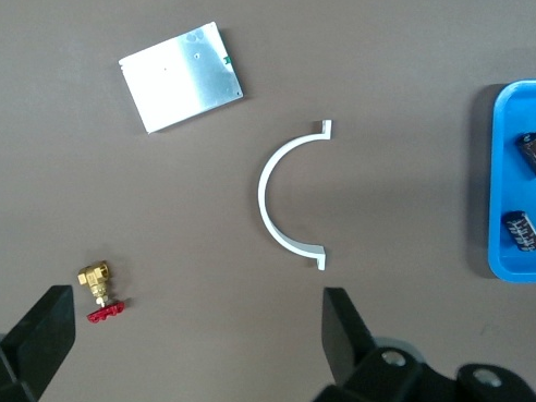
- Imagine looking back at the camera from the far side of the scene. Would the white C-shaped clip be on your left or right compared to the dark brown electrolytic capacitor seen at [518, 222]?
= right
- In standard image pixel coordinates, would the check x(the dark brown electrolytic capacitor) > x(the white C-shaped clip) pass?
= yes
